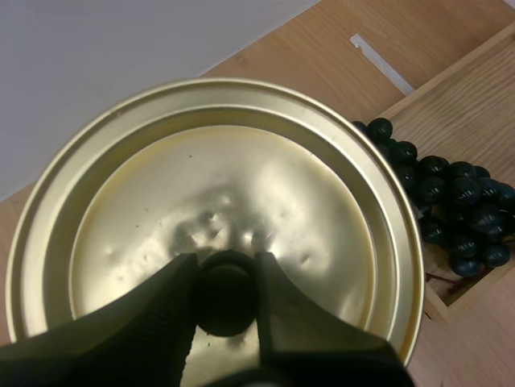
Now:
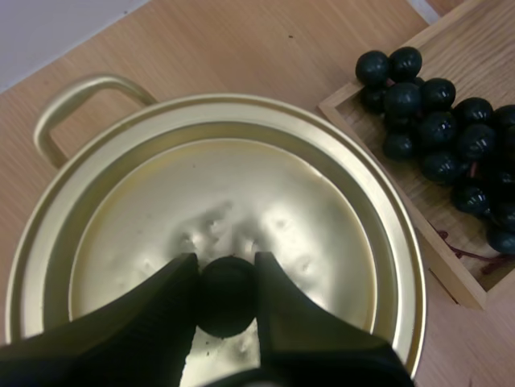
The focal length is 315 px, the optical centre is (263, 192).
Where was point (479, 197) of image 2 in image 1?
[437, 231]
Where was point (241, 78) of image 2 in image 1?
hidden
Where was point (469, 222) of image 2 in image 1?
[437, 252]
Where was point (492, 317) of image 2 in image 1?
[460, 330]
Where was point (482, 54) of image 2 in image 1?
[446, 119]
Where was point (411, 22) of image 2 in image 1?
[391, 94]
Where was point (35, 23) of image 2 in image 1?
[110, 99]
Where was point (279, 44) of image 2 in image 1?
hidden
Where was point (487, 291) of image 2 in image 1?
[448, 307]
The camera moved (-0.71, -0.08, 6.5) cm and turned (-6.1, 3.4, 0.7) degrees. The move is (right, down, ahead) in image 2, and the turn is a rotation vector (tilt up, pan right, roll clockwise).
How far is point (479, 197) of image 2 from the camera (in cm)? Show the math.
Same point in image 1: (437, 231)
Lens distortion: small
Without the rotation = (437, 231) rotated by (6.1, -3.4, -0.7) degrees = (412, 195)
Parallax in x = 412 - 479 = -67 px
Pixels from centre = 412 - 263 = 149 px
Depth = (focal length * move right - pixels from centre * move ahead) / parallax = (315 * (-0.71) - 149 * 6.5) / (-67) = (-223.65 - 968.5) / (-67) = -1192.15 / (-67) = 17.8 cm
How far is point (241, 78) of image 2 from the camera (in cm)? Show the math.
Same point in image 1: hidden, so can't triangulate
Depth ~ 22.8 cm
